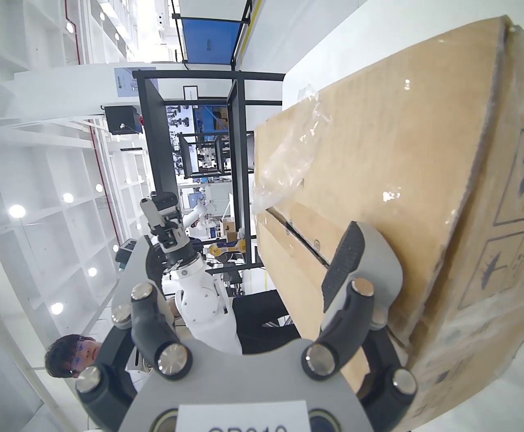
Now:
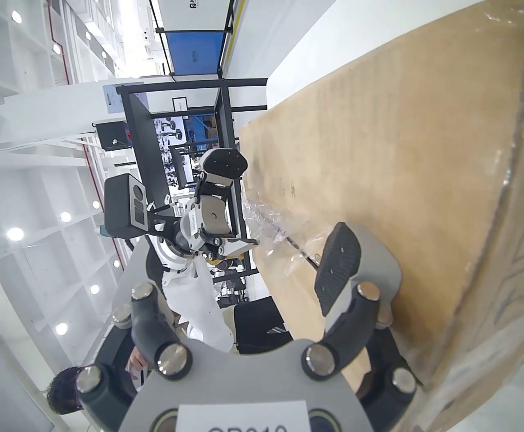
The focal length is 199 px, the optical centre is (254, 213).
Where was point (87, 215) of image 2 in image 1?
[90, 198]
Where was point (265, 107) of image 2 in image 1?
[280, 102]
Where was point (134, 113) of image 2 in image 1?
[148, 98]
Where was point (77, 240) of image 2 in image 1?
[78, 222]
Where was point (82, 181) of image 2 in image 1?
[86, 163]
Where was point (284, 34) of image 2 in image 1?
[302, 30]
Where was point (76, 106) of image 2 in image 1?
[86, 87]
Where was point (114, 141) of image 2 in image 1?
[122, 125]
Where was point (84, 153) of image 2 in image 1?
[91, 135]
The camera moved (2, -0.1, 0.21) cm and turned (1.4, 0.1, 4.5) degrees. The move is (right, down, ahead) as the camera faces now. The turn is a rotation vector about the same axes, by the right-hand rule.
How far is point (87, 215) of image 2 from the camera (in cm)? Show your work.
Same point in image 1: (90, 198)
Lens distortion: small
Corrected for the turn = (90, 198) rotated by (-1.4, -0.1, -4.5) degrees = (89, 216)
Disparity in x = 89 - 87 = 2 px, too small to triangulate
Estimated depth: about 426.3 cm
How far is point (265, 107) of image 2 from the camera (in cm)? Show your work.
Same point in image 1: (280, 102)
Lens distortion: small
Corrected for the turn = (280, 102) rotated by (-1.4, -0.1, -4.5) degrees = (271, 107)
Disparity in x = 271 - 265 = 6 px, too small to triangulate
Estimated depth: about 106.4 cm
